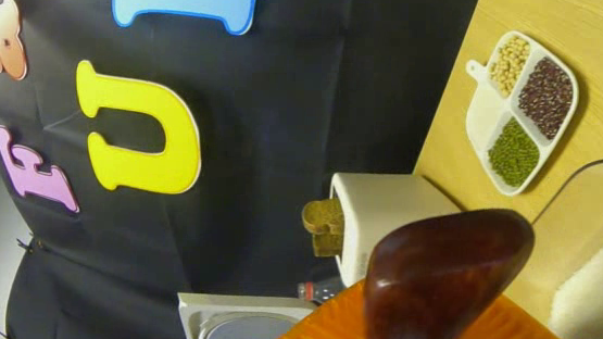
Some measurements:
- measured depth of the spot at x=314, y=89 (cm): 62.1
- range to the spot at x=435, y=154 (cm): 52.5
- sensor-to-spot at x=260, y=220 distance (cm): 82.4
